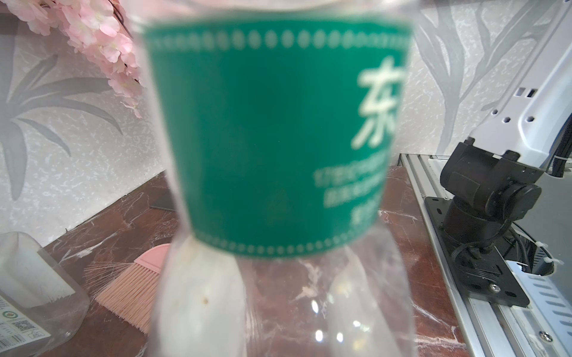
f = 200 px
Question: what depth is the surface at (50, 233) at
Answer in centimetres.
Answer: 43.5 centimetres

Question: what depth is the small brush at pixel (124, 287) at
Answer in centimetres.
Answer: 30.4 centimetres

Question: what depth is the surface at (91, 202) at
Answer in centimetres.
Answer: 50.3 centimetres

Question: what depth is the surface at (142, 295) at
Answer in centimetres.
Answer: 29.2 centimetres

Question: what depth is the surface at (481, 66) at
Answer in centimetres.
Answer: 46.2 centimetres

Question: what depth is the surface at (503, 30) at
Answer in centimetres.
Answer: 42.4 centimetres

